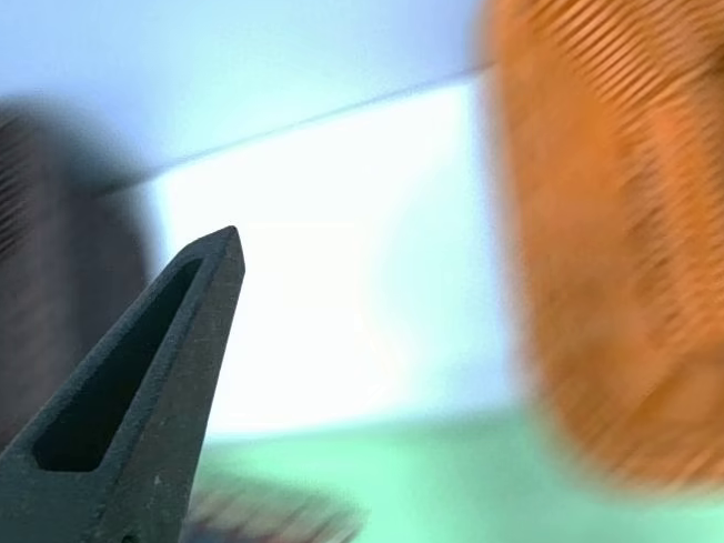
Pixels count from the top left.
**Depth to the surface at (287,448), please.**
368 millimeters.

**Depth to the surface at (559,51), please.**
275 millimeters.

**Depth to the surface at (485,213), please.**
347 millimeters.

